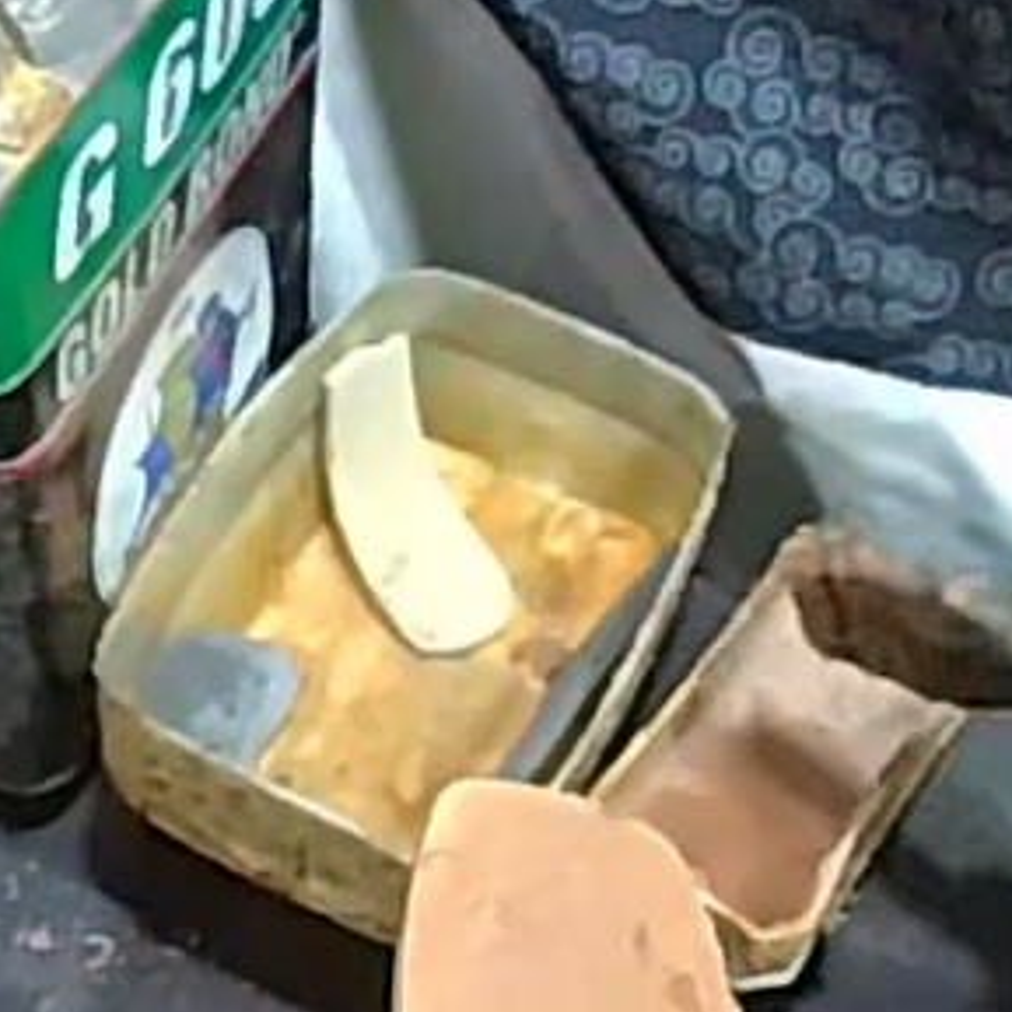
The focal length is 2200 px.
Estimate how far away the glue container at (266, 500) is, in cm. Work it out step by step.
Edge pixels: (561, 313), (248, 884)
Physical size ≈ 18.0 cm
Size in pixels = √((561 − 248)² + (884 − 313)²) = 651 px
Distance from the camera = focal length × physical size / size in pixels = 2200 × 18.0 / 651 = 60.8 cm
